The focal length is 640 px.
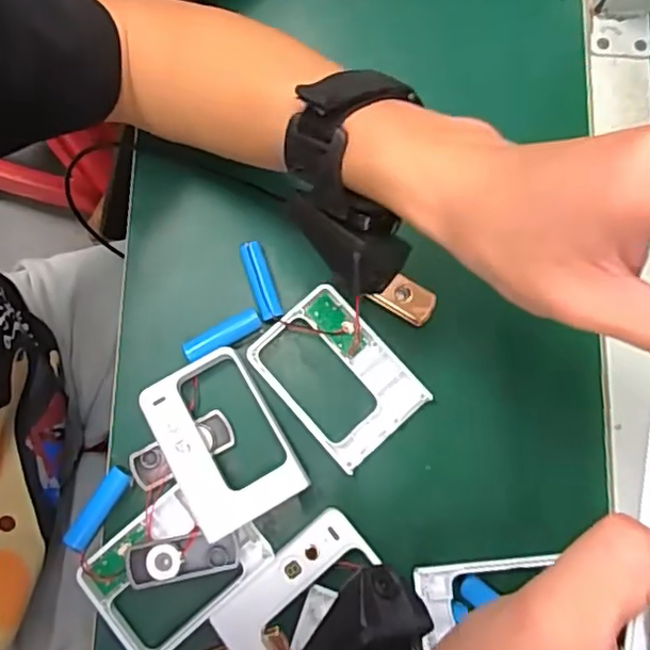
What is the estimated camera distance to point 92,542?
36.3 cm

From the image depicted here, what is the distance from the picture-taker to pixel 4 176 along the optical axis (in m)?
0.99

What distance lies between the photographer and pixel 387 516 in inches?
15.15

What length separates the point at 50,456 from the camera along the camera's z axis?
0.44m

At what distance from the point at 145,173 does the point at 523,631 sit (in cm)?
32.7

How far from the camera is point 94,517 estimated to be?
0.36 m

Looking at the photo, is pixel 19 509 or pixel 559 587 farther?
pixel 19 509

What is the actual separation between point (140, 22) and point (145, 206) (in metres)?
0.12

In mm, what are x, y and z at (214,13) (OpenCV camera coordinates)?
(-58, -164, 321)

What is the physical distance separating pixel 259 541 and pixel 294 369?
0.10 meters

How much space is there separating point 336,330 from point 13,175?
827 mm

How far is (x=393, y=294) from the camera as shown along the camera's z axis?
398mm

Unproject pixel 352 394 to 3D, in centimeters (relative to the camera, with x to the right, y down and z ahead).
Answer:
(1.4, 4.1, 39.3)

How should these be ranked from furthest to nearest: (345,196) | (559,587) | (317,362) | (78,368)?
(78,368) > (317,362) > (345,196) > (559,587)

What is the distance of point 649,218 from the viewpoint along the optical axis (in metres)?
0.17

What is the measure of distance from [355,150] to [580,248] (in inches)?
4.05

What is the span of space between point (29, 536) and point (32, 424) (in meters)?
0.07

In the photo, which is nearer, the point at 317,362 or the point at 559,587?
the point at 559,587

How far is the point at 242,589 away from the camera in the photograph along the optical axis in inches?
14.48

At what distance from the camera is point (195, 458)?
1.183 ft

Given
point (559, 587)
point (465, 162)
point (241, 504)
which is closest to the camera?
point (559, 587)

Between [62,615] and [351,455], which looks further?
[62,615]

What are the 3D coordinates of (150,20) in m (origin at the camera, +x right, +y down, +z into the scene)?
(-0.092, -0.160, 0.319)
